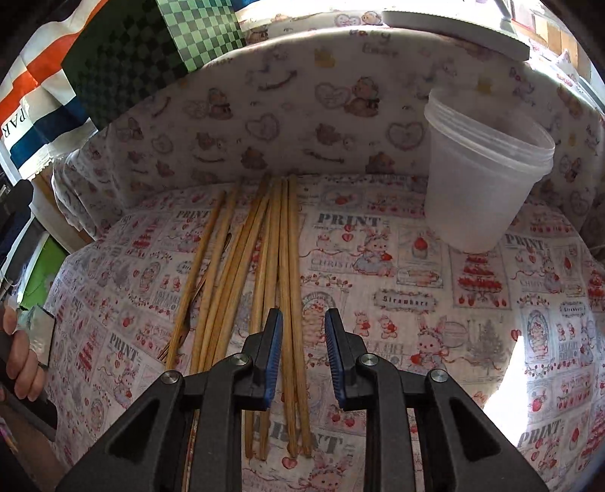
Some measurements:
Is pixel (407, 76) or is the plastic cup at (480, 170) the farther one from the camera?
pixel (407, 76)

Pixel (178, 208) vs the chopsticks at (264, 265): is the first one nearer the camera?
No

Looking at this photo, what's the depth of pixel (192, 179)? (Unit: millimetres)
267

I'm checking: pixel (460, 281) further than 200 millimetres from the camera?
No

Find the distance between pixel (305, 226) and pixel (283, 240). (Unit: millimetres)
24

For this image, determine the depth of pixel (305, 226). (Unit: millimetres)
197

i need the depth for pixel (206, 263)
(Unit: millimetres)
196

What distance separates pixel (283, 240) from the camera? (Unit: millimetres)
187

